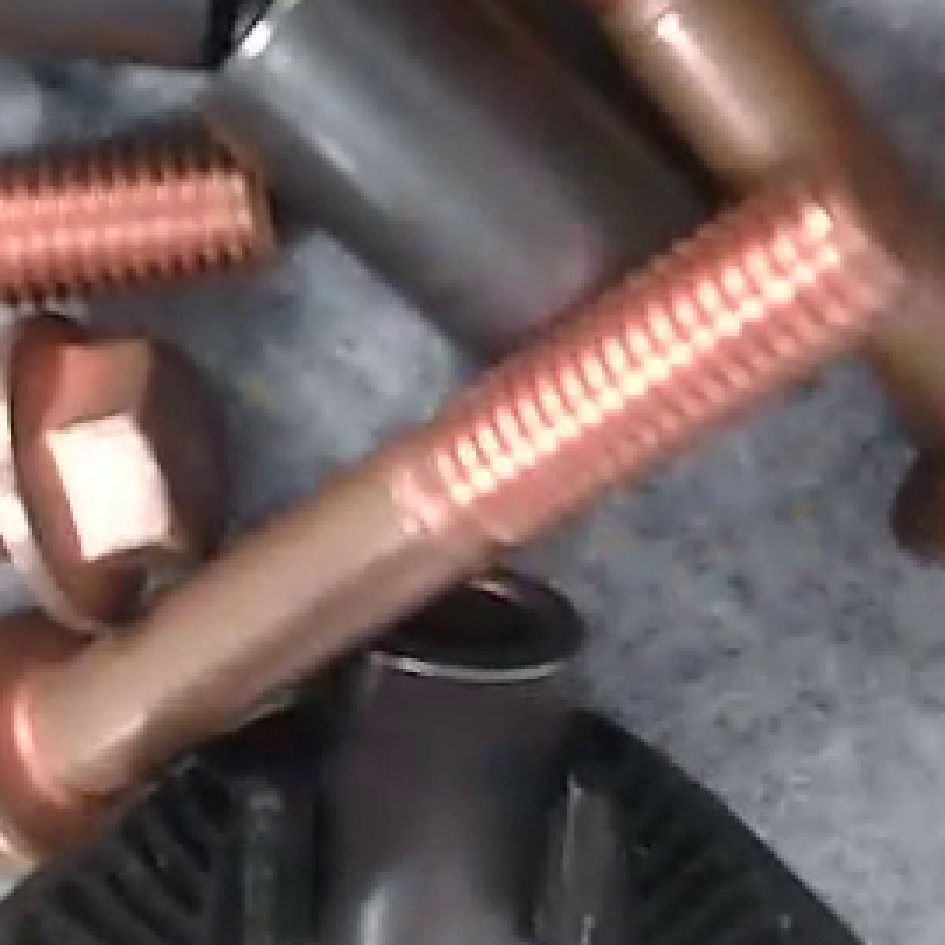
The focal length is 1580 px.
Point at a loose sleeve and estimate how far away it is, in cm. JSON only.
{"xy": [425, 127], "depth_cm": 9.6}
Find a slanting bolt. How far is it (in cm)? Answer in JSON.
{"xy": [526, 418], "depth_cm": 9.7}
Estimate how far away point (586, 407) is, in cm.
9.6
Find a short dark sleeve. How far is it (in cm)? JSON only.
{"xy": [425, 908], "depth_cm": 11.4}
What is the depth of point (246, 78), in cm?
9.5
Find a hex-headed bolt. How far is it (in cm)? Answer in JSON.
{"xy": [110, 474], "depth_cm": 10.8}
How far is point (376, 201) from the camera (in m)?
0.099
